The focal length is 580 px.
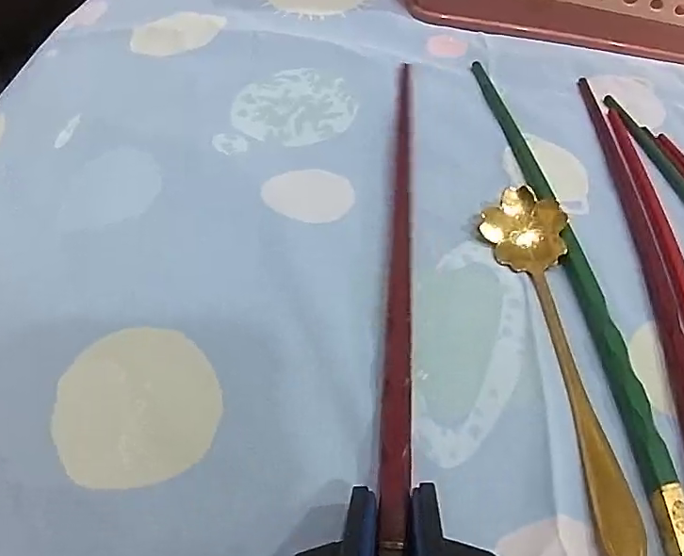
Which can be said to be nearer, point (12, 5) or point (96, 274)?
point (96, 274)

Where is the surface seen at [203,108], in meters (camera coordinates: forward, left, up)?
(0.223, 0.056, 0.069)

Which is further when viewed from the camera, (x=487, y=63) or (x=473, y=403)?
(x=487, y=63)

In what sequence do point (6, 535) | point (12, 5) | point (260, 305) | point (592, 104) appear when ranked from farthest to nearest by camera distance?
point (12, 5)
point (592, 104)
point (260, 305)
point (6, 535)

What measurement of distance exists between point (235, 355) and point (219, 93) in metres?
0.129

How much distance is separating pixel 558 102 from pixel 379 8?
0.113 metres

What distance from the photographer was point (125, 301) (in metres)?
0.161

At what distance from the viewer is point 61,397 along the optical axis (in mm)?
140

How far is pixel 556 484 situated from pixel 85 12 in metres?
0.344

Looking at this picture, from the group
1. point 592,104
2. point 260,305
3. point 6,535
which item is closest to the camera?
point 6,535

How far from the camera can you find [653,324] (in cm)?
15.9

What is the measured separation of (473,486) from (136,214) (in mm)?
134

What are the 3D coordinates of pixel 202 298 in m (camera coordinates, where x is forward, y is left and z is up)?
(0.161, 0.040, -0.005)

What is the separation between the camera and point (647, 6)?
0.265 meters

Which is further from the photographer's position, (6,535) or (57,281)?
(57,281)

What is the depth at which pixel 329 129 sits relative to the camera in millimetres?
214

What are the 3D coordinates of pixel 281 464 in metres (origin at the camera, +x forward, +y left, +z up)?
(0.130, 0.015, -0.043)

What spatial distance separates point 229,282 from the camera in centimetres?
16.6

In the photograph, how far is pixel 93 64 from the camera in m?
0.253

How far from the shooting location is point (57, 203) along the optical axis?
0.622 feet

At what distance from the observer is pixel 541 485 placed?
127 millimetres

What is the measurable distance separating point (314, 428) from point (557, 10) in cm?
25.4

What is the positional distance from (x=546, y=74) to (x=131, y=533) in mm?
252
